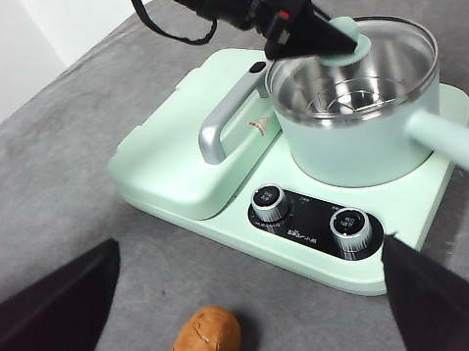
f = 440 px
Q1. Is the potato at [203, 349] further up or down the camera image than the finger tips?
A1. down

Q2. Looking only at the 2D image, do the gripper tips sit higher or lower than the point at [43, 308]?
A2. higher

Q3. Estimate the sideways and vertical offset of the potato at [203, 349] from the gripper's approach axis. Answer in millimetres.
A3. left 39 millimetres, down 216 millimetres

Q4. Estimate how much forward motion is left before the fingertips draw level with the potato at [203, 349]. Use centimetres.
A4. around 17.5 centimetres

